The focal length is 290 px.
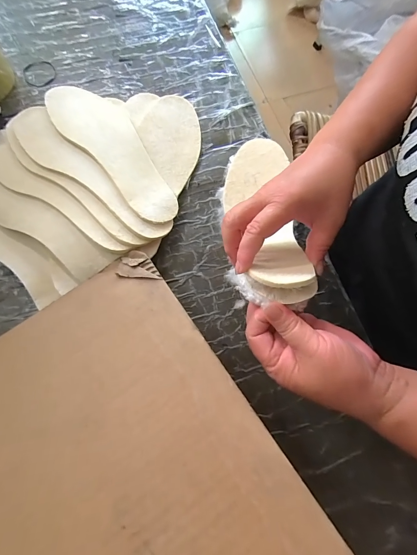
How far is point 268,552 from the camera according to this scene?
0.734ft

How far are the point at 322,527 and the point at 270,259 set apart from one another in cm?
19.9

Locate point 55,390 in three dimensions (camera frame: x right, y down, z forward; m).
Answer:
(-0.150, 0.107, 0.290)

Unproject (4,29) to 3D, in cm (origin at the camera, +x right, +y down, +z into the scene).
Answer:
(-35.3, -43.0, 43.7)

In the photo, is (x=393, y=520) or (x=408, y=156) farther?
(x=393, y=520)

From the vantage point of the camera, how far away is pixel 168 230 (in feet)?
1.204

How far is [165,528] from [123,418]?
8.2 cm

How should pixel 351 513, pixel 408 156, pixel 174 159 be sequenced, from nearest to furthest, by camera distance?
pixel 408 156 → pixel 351 513 → pixel 174 159

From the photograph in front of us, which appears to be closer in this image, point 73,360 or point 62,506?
point 62,506

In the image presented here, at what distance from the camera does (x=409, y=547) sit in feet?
1.115

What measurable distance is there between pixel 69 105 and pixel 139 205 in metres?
0.207

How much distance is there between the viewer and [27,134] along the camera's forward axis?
372mm

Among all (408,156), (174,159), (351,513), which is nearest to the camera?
(408,156)

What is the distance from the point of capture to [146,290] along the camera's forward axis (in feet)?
1.063

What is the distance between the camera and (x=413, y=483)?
0.357 metres

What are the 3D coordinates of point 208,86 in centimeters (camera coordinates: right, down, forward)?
(-0.1, -31.9, 45.4)

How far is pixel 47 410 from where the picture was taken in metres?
0.284

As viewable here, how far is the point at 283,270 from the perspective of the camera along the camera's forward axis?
27.2cm

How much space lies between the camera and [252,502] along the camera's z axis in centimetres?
23.7

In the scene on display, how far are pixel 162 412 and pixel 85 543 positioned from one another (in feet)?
0.333

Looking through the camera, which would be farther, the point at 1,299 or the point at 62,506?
the point at 1,299

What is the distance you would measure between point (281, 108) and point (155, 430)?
5.154 feet

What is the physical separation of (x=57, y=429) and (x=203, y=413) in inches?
5.34
